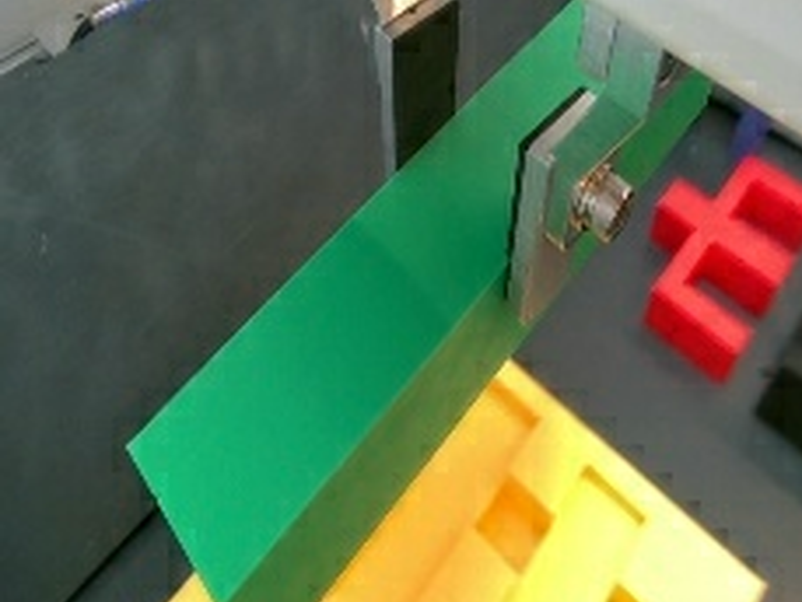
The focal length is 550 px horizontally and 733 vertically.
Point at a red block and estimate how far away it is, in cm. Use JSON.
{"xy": [744, 239], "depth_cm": 42.1}
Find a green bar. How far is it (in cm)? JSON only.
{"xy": [292, 446], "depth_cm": 12.4}
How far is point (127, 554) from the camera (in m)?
0.354
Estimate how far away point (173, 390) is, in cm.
36.6
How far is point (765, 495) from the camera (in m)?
0.358
